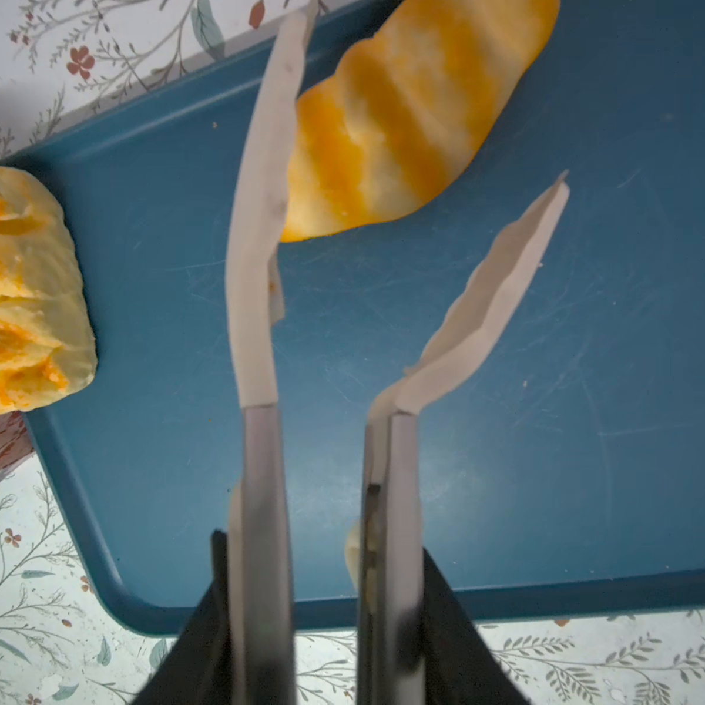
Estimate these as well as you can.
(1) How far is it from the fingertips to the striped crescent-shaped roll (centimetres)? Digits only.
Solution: 13.1
